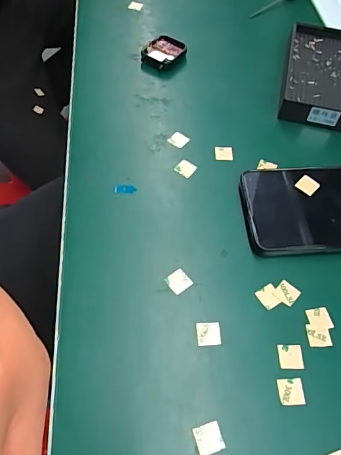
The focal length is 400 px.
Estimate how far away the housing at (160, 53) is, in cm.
42.9
